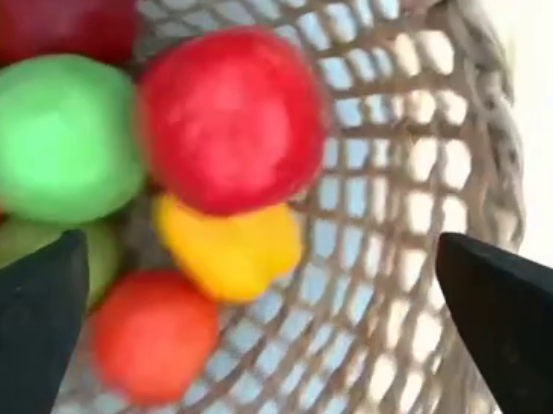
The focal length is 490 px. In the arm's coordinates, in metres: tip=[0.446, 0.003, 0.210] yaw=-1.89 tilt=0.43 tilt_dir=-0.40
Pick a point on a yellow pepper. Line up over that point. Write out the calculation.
Yellow pepper: pixel (228, 247)
Going straight down, the gripper lands at: (236, 224)
Gap right in the image ≈ -0.004 m
Gap up in the image ≈ -0.011 m
Image right, in the arm's axes = (cos(yaw), sin(yaw)) = (cos(-1.89), sin(-1.89)) = (-0.314, -0.949)
Image up, in the arm's axes = (-sin(yaw), cos(yaw)) = (0.949, -0.314)
Move = gap right × image right + gap up × image up = -0.004 × (-0.314, -0.949) + (-0.011) × (0.949, -0.314) = (-0.009, 0.007) m
Target = tip + move = (0.446, 0.003) + (-0.009, 0.007) = (0.437, 0.010) m
Distance to move = √((-0.009)² + 0.007²) = 0.011 m
Lined up before the move (within 0.02 m)? 0.011 < 0.02, so yes
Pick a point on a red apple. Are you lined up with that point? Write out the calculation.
Red apple: pixel (231, 118)
Going straight down, the gripper lands at: (236, 224)
Gap right in the image ≈ -0.006 m
Gap up in the image ≈ 0.042 m
Image right, in the arm's axes = (cos(yaw), sin(yaw)) = (cos(-1.89), sin(-1.89)) = (-0.314, -0.949)
Image up, in the arm's axes = (-sin(yaw), cos(yaw)) = (0.949, -0.314)
Move = gap right × image right + gap up × image up = -0.006 × (-0.314, -0.949) + 0.042 × (0.949, -0.314) = (0.042, -0.007) m
Target = tip + move = (0.446, 0.003) + (0.042, -0.007) = (0.488, -0.004) m
Distance to move = √(0.042² + (-0.007)²) = 0.043 m
Lined up (within 0.02 m)? 0.043 ≥ 0.02, so no
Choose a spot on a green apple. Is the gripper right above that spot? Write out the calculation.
Green apple: pixel (55, 139)
Going straight down, the gripper lands at: (236, 224)
Gap right in the image ≈ -0.076 m
Gap up in the image ≈ 0.036 m
Image right, in the arm's axes = (cos(yaw), sin(yaw)) = (cos(-1.89), sin(-1.89)) = (-0.314, -0.949)
Image up, in the arm's axes = (-sin(yaw), cos(yaw)) = (0.949, -0.314)
Move = gap right × image right + gap up × image up = -0.076 × (-0.314, -0.949) + 0.036 × (0.949, -0.314) = (0.058, 0.061) m
Target = tip + move = (0.446, 0.003) + (0.058, 0.061) = (0.504, 0.064) m
Distance to move = √(0.058² + 0.061²) = 0.084 m
Lined up (within 0.02 m)? 0.084 ≥ 0.02, so no
